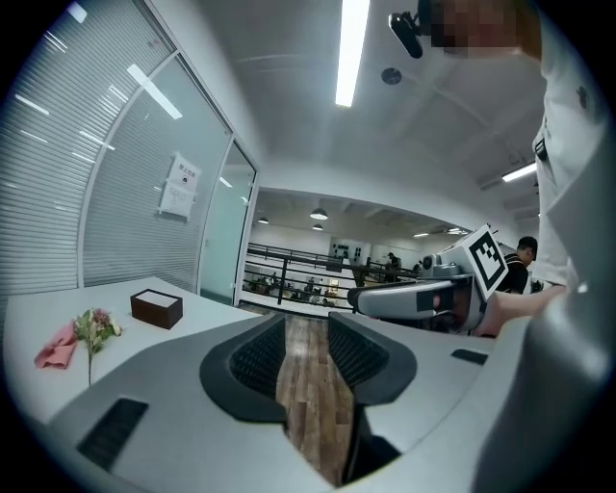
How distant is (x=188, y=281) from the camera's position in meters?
1.199

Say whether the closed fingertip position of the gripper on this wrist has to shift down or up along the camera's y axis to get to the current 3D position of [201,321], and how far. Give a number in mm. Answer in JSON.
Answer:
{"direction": "down", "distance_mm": 306}

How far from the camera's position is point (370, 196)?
2.468m

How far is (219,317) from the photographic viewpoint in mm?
619

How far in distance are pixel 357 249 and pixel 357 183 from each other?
1.956 metres

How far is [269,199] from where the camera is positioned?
13.055 ft

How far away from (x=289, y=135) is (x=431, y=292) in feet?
11.057

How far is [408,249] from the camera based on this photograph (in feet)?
12.686

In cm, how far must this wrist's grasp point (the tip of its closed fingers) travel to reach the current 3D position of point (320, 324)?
249.7

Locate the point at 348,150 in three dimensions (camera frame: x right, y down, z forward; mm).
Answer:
(804, -1814, 2493)

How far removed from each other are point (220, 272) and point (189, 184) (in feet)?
4.344

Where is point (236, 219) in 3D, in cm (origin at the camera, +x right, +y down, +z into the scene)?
(-111.0, -38.5, 211.5)

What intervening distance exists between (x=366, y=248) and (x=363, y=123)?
3.010m

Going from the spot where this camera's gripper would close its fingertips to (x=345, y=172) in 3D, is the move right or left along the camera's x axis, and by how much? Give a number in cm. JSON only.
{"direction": "right", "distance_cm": 68.8}

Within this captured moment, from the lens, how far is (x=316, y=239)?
3.876 metres

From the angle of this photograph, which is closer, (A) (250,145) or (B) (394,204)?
(A) (250,145)

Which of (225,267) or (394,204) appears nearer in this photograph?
(225,267)

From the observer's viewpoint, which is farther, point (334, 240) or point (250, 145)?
point (334, 240)

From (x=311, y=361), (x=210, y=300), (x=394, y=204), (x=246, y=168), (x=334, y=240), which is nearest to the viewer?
(x=210, y=300)

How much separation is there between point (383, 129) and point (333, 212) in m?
2.340

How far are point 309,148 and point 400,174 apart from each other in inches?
73.83

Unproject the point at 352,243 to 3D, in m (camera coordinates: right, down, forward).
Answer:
(1.242, -0.016, 3.891)

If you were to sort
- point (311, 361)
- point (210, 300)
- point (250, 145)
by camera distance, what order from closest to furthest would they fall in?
1. point (210, 300)
2. point (311, 361)
3. point (250, 145)

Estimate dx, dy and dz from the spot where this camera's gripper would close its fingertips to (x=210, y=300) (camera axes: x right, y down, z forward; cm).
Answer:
(-59.9, 29.5, 64.4)

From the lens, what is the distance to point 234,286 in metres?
2.330

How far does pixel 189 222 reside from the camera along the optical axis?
1.134 metres

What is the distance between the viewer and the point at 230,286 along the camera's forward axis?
7.316 ft
